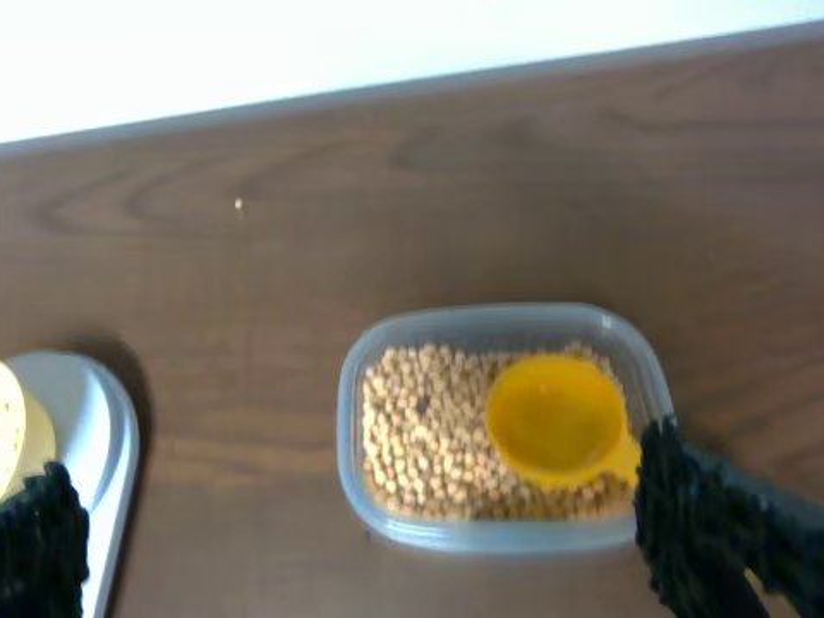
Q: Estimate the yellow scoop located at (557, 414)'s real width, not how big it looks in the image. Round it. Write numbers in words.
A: seven centimetres
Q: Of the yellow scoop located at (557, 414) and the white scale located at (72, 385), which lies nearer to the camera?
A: the yellow scoop
